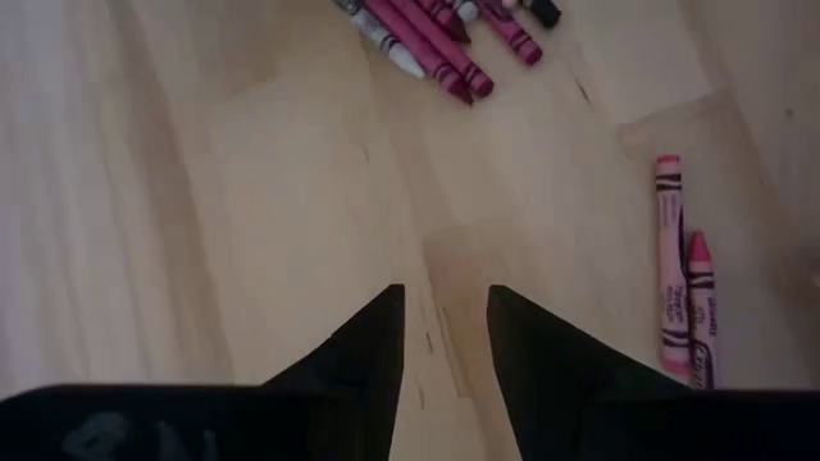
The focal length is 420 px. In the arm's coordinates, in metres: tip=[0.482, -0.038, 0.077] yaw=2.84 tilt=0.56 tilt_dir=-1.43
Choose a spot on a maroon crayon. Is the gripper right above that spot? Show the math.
Maroon crayon: pixel (449, 23)
Going straight down, the gripper lands at: (481, 302)
Offset right in the picture ~ -0.010 m
Offset up in the picture ~ 0.125 m
Picture right, in the arm's axes = (cos(yaw), sin(yaw)) = (cos(2.84), sin(2.84)) = (-0.955, 0.297)
Picture up, in the arm's axes = (-sin(yaw), cos(yaw)) = (-0.297, -0.955)
Move = offset right * picture right + offset up * picture up = -0.010 * (-0.955, 0.297) + 0.125 * (-0.297, -0.955) = (-0.028, -0.122) m
Goal = tip + move = (0.482, -0.038) + (-0.028, -0.122) = (0.454, -0.160) m
Length of the move = sqrt((-0.028)**2 + (-0.122)**2) = 0.125 m
Lined up (within 0.02 m)? 0.125 >= 0.02, so no
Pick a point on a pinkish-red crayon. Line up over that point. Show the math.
Pinkish-red crayon: pixel (479, 82)
Going straight down, the gripper lands at: (481, 302)
Offset right in the picture ~ 0.003 m
Offset up in the picture ~ 0.095 m
Picture right, in the arm's axes = (cos(yaw), sin(yaw)) = (cos(2.84), sin(2.84)) = (-0.955, 0.297)
Picture up, in the arm's axes = (-sin(yaw), cos(yaw)) = (-0.297, -0.955)
Move = offset right * picture right + offset up * picture up = 0.003 * (-0.955, 0.297) + 0.095 * (-0.297, -0.955) = (-0.031, -0.090) m
Goal = tip + move = (0.482, -0.038) + (-0.031, -0.090) = (0.451, -0.128) m
Length of the move = sqrt((-0.031)**2 + (-0.090)**2) = 0.095 m
Lined up before the move (within 0.02 m)? 0.095 >= 0.02, so no
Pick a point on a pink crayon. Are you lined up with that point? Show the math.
Pink crayon: pixel (437, 68)
Going straight down, the gripper lands at: (481, 302)
Offset right in the picture ~ -0.016 m
Offset up in the picture ~ 0.104 m
Picture right, in the arm's axes = (cos(yaw), sin(yaw)) = (cos(2.84), sin(2.84)) = (-0.955, 0.297)
Picture up, in the arm's axes = (-sin(yaw), cos(yaw)) = (-0.297, -0.955)
Move = offset right * picture right + offset up * picture up = -0.016 * (-0.955, 0.297) + 0.104 * (-0.297, -0.955) = (-0.016, -0.104) m
Goal = tip + move = (0.482, -0.038) + (-0.016, -0.104) = (0.466, -0.142) m
Length of the move = sqrt((-0.016)**2 + (-0.104)**2) = 0.105 m
Lined up (within 0.02 m)? 0.105 >= 0.02, so no
